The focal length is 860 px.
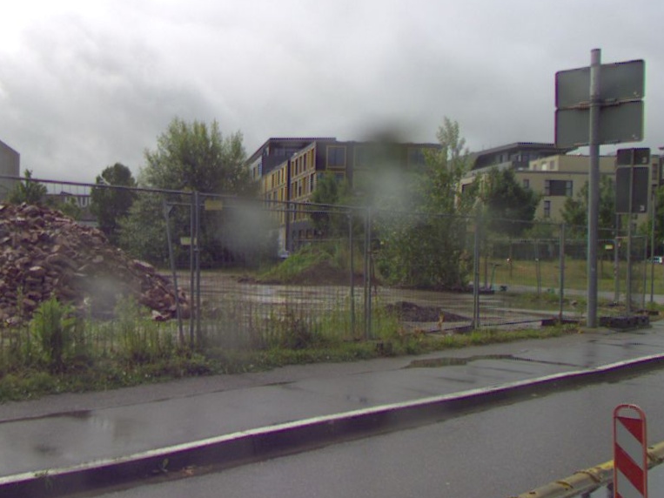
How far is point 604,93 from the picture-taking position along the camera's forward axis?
17947 mm

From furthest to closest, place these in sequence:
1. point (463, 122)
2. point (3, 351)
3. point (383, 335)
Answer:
1. point (463, 122)
2. point (383, 335)
3. point (3, 351)

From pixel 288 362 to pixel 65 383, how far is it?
11.0 ft

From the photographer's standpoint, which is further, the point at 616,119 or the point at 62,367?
the point at 616,119

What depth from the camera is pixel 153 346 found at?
9.47m

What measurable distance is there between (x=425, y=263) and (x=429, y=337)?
22.2 meters

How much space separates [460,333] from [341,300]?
3010mm

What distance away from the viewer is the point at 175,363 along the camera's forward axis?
9.25 m

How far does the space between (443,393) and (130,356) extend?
3.29 metres

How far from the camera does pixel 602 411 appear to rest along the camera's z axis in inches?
372

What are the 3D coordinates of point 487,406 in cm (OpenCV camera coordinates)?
(157, 159, 972)

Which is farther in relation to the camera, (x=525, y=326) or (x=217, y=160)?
(x=217, y=160)

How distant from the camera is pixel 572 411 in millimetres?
9409

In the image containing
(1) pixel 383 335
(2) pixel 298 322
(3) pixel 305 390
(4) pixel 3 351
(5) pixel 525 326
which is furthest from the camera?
(5) pixel 525 326

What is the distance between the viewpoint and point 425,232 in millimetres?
35840

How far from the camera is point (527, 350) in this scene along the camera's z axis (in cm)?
1404

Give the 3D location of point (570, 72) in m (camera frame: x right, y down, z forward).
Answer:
(4.48, -3.31, 18.45)

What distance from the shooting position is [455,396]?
9.39 meters

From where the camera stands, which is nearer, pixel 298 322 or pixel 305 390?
pixel 305 390

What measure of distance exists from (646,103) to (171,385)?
12.2 metres

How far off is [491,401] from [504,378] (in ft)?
3.09

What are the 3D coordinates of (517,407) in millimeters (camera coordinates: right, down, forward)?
(1830, 1572, 9593)

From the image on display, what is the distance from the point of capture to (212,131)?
4972cm
